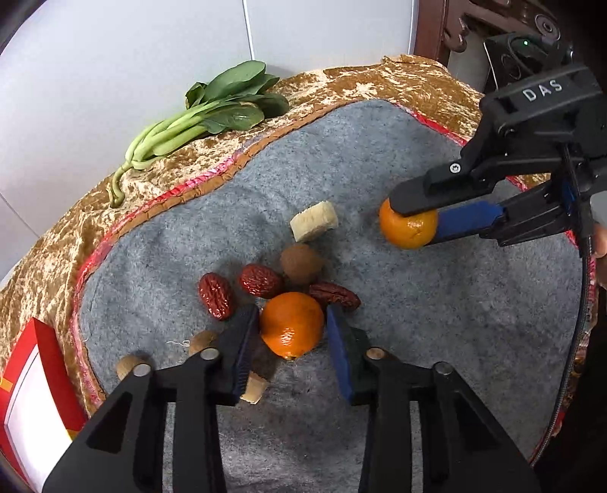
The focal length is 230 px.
How far should the jaws open to grab the brown round fruit?
=> Best guess: 2.5 cm.
distance camera the brown round fruit
=> Looks like 13.4 cm.
Roughly how far is the pale chunk seen at [256, 386] from the orange seen at [292, 335] in the actual scene?
=> Close to 3.8 cm.
The grey felt mat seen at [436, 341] from the brown round fruit seen at [301, 263], distance?
=> Around 9.2 cm.
